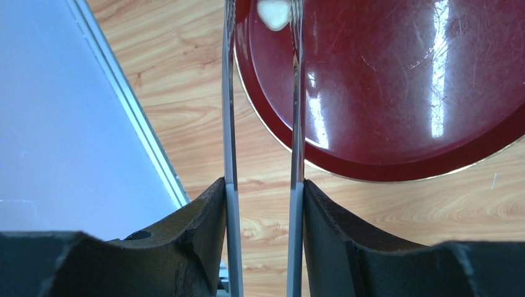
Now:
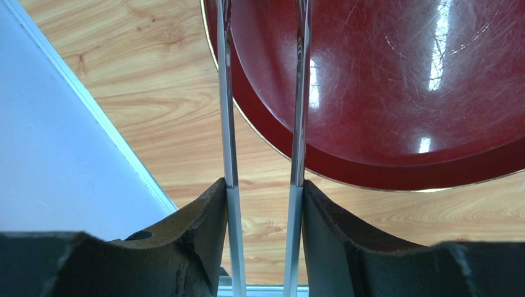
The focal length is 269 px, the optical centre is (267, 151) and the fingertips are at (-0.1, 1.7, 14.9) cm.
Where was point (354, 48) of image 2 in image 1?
[339, 65]
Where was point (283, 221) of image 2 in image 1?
[289, 223]
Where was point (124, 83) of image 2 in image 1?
[167, 95]
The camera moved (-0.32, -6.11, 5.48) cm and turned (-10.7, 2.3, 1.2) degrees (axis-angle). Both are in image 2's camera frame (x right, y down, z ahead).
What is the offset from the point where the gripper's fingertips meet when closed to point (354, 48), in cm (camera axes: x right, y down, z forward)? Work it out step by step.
Same point in image 1: (339, 65)
Lens distortion: small
With the camera's turn undone = (339, 65) rotated by (10.7, -2.3, -1.2) degrees = (330, 5)
Disparity in y = 5 − 48 = -43 px
Pixels from centre = 5 − 151 = -146 px
Depth = (focal length × move down − pixels from centre × move ahead) ÷ disparity = (269 × (-6.11) − (-146) × 5.48) ÷ (-43) = (-1643.59 − (-800.08)) ÷ (-43) = -843.51 ÷ (-43) = 19.6 cm
Right of the camera = (x − centre x) × depth ÷ focal length = (354 − 267) × 19.6 ÷ 269 = 6.3 cm
Down from the camera = (y − centre y) × depth ÷ focal length = (48 − 151) × 19.6 ÷ 269 = -7.5 cm
From the fingertips = (right, down, depth) − fingertips = (6.3, -7.5, 19.6) − (-0.1, 1.7, 14.9) = (6.4, -9.2, 4.7) cm
Is that point where the fingertips would close? no
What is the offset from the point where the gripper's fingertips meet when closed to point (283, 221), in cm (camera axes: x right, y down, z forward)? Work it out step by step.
Same point in image 1: (289, 223)
Lens distortion: small
With the camera's turn undone = (289, 223) rotated by (10.7, -2.3, -1.2) degrees = (279, 171)
Disparity in y = 171 − 221 = -50 px
Pixels from centre = 171 − 151 = 20 px
Depth = (focal length × move down − pixels from centre × move ahead) ÷ disparity = (269 × (-6.11) − 20 × 5.48) ÷ (-50) = (-1643.59 − 109.6) ÷ (-50) = -1753.19 ÷ (-50) = 35.1 cm
Right of the camera ≈ 2.2 cm
Down from the camera ≈ 9.2 cm
From the fingertips = (right, down, depth) − fingertips = (2.2, 9.2, 35.1) − (-0.1, 1.7, 14.9) = (2.3, 7.5, 20.2) cm
Is that point where the fingertips would close? no
